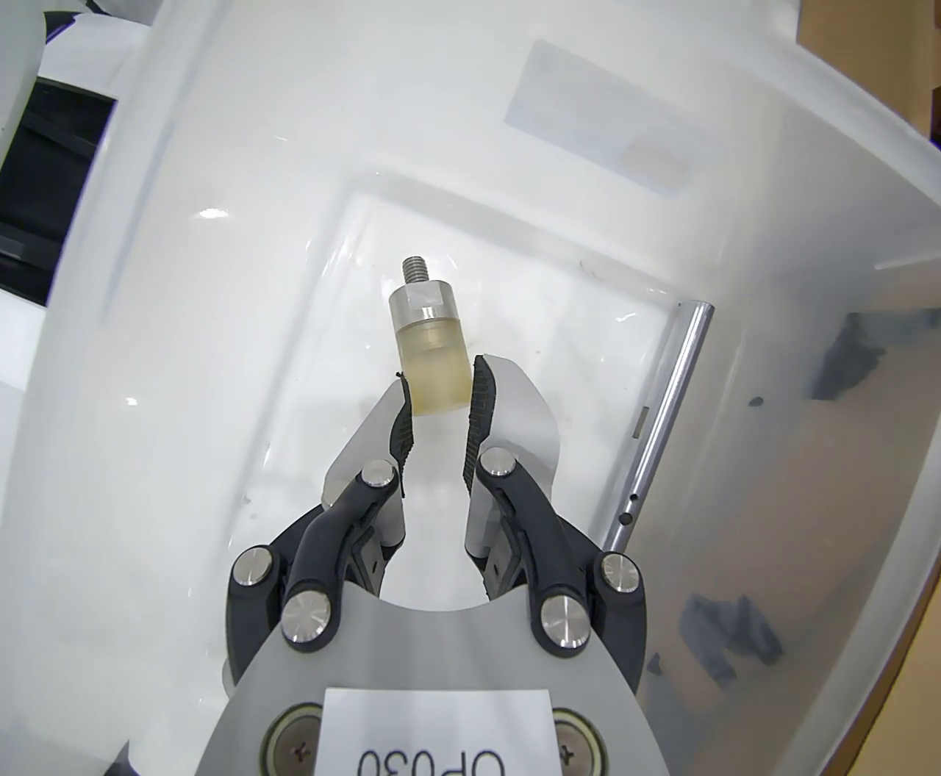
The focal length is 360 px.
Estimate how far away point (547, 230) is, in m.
0.158
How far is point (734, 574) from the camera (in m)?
0.115
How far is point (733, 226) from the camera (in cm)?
15.9
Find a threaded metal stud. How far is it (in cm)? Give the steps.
Position in the image: (430, 345)
Opposite edges: (408, 257), (447, 411)
Apparent span = √((447 − 408)² + (411 − 257)²) = 159 px
Physical span ≈ 5.7 cm
Depth = focal length × physical span / apparent span = 360 × 5.7 / 159 = 12.9 cm
